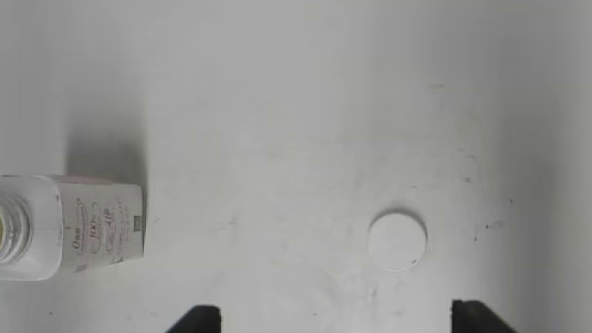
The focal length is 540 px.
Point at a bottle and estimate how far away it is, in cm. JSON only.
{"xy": [49, 224], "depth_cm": 28.9}
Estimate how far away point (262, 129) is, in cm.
36.5
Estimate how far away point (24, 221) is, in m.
0.279
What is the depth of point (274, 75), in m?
0.360
